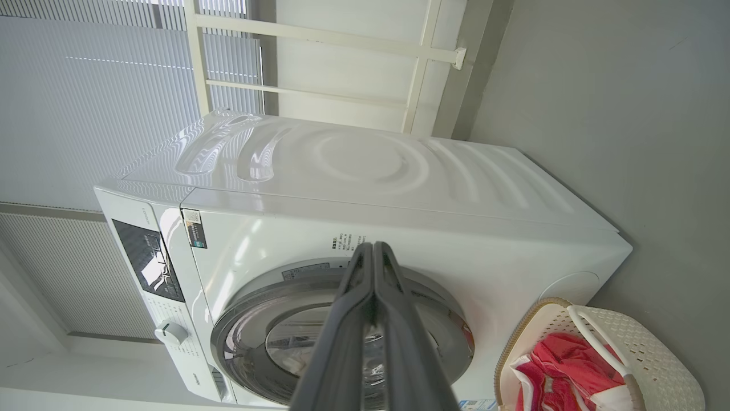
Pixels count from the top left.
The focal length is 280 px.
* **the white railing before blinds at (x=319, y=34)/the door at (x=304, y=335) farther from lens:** The white railing before blinds.
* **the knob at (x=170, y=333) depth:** 53.7 centimeters.
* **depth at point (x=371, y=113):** 137.8 centimeters.
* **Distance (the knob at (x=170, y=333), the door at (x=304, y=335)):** 26.3 centimeters.
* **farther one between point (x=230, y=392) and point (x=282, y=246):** Point (x=230, y=392).
